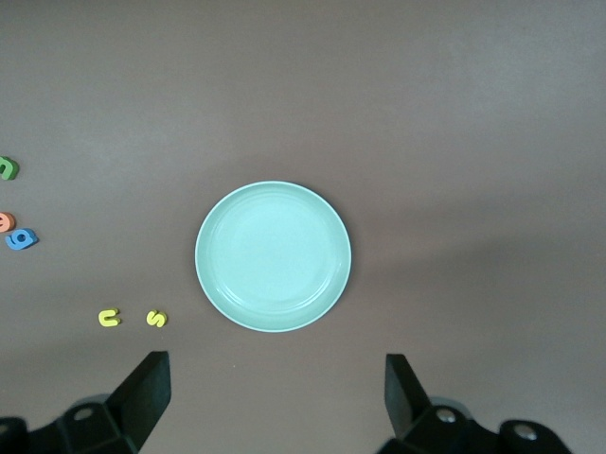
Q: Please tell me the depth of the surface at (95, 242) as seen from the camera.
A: Approximately 48.7 cm.
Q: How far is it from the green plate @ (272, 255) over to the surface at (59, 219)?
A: It comes to 28.6 cm.
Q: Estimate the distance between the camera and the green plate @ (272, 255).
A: Somewhere near 48.8 cm.
